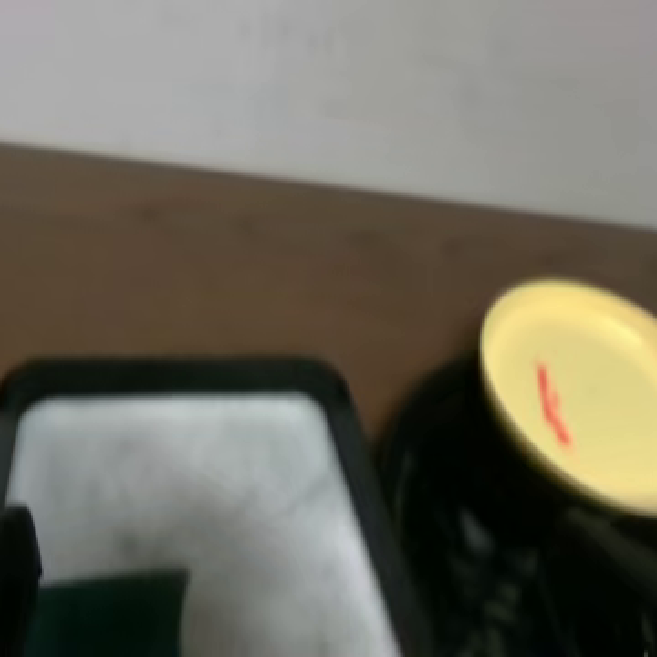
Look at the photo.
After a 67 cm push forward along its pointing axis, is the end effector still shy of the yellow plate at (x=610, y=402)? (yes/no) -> No
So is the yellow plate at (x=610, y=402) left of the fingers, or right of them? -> Right
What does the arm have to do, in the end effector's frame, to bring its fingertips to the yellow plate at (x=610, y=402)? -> Right by 22.2 cm, down by 15.5 cm and forward by 27.6 cm
